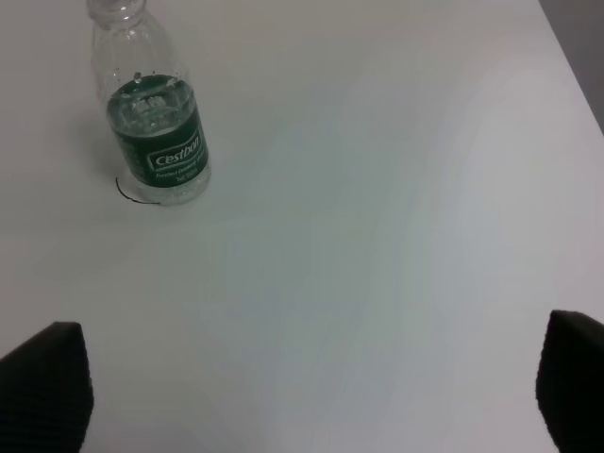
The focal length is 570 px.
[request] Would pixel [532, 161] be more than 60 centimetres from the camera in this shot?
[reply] No.
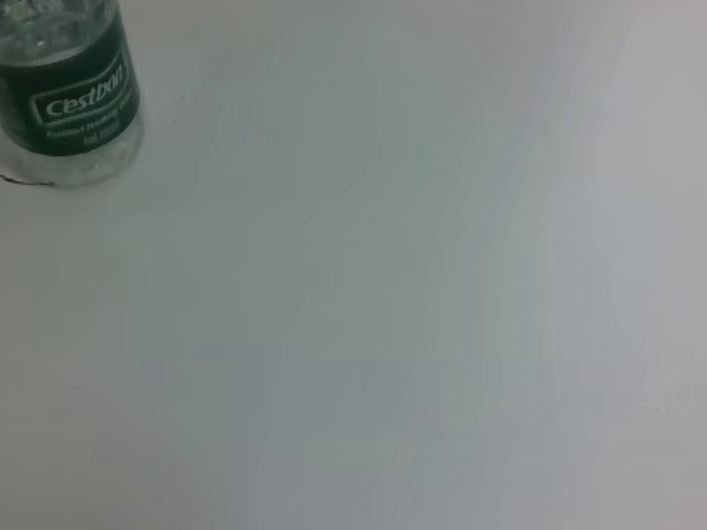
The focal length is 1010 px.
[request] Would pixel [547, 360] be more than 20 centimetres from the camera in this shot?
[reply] Yes.
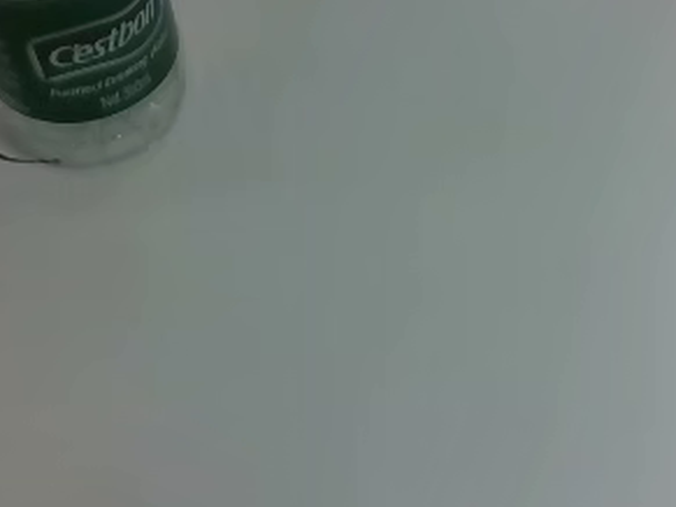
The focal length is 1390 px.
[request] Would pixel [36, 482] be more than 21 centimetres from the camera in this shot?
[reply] Yes.
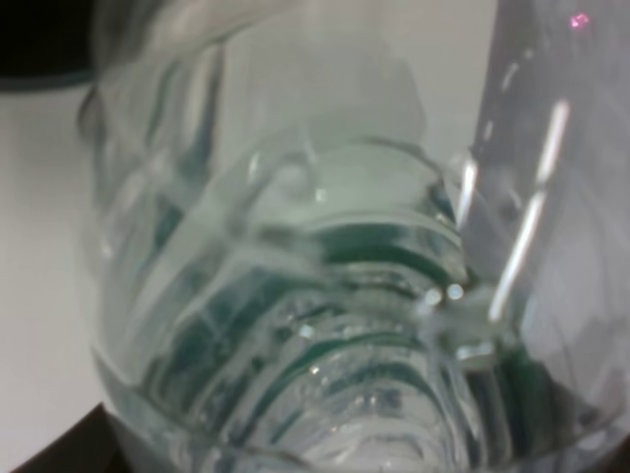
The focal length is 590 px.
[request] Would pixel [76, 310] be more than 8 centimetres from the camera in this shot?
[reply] Yes.
